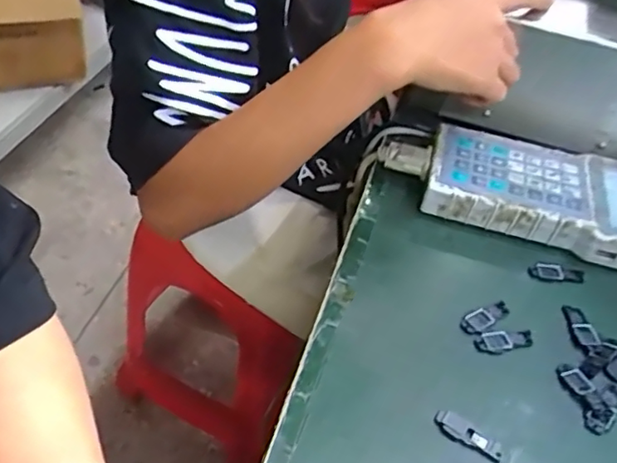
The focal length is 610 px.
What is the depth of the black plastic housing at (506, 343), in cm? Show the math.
Edges: (473, 342), (533, 341)
Physical size ≈ 4.0 cm
Size in pixels = √((533 - 473)² + (342 - 341)²) = 60 px
Depth = focal length × physical size / size in pixels = 610 × 4.0 / 60 = 40.7 cm
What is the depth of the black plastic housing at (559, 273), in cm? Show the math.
Edges: (527, 269), (584, 277)
Physical size ≈ 4.2 cm
Size in pixels = √((584 - 527)² + (277 - 269)²) = 58 px
Depth = focal length × physical size / size in pixels = 610 × 4.2 / 58 = 44.2 cm
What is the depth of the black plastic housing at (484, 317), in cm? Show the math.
Edges: (460, 327), (508, 310)
Physical size ≈ 3.5 cm
Size in pixels = √((508 - 460)² + (327 - 310)²) = 51 px
Depth = focal length × physical size / size in pixels = 610 × 3.5 / 51 = 41.9 cm
